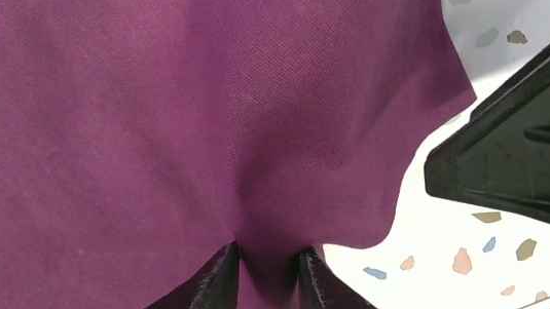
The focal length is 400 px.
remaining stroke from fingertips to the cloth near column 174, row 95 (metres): 0.057
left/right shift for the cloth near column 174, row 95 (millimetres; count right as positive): -40
